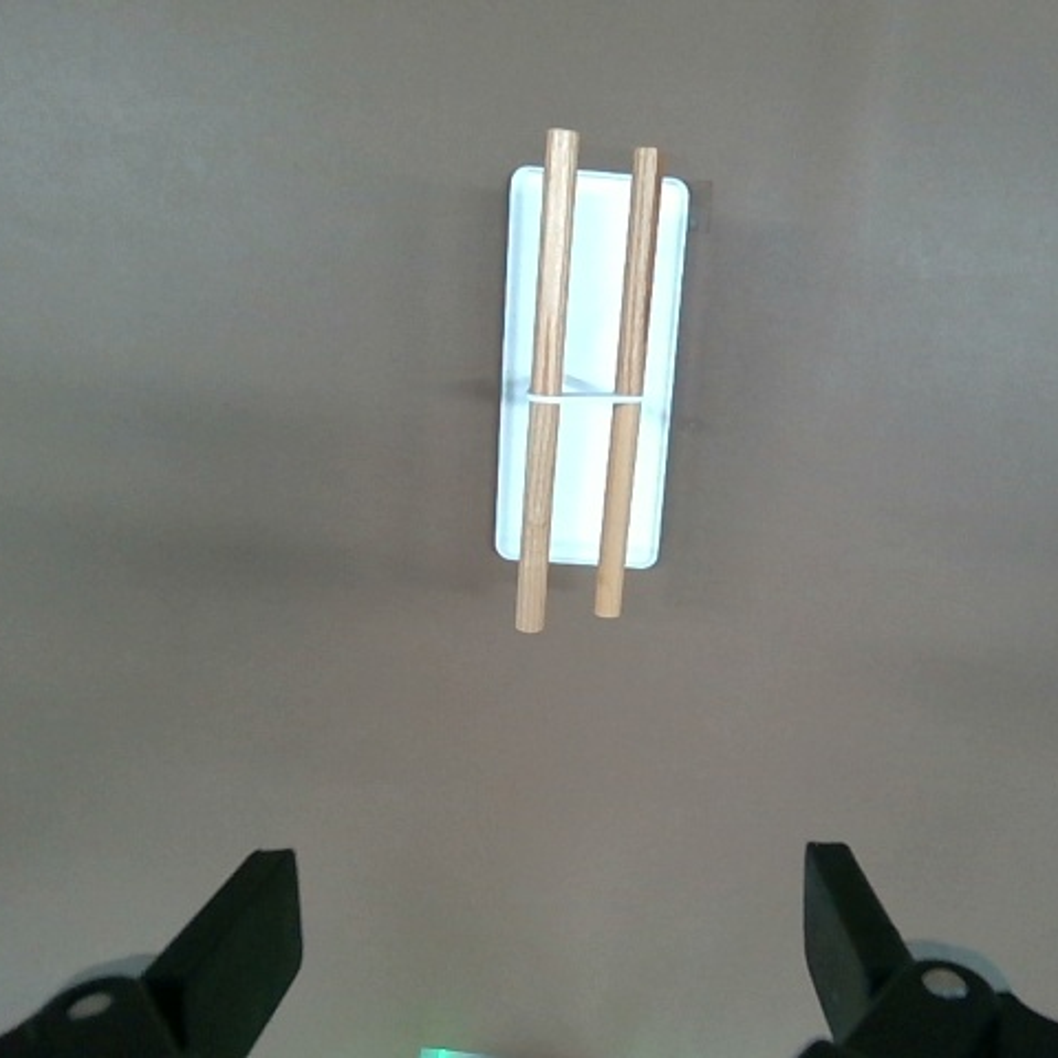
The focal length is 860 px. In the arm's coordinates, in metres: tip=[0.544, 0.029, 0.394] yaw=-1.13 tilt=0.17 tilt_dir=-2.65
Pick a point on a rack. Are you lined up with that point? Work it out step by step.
Rack: pixel (591, 373)
Going straight down, the gripper lands at: (587, 489)
Error right in the image ≈ 0.003 m
Error up in the image ≈ 0.068 m
Image right, in the arm's axes = (cos(yaw), sin(yaw)) = (cos(-1.13), sin(-1.13)) = (0.427, -0.904)
Image up, in the arm's axes = (-sin(yaw), cos(yaw)) = (0.904, 0.427)
Move = error right · image right + error up · image up = 0.003 · (0.427, -0.904) + 0.068 · (0.904, 0.427) = (0.063, 0.026) m
Goal = tip + move = (0.544, 0.029) + (0.063, 0.026) = (0.607, 0.055) m
Length of the move = √(0.063² + 0.026²) = 0.068 m
Lined up (within 0.02 m)? 0.068 ≥ 0.02, so no
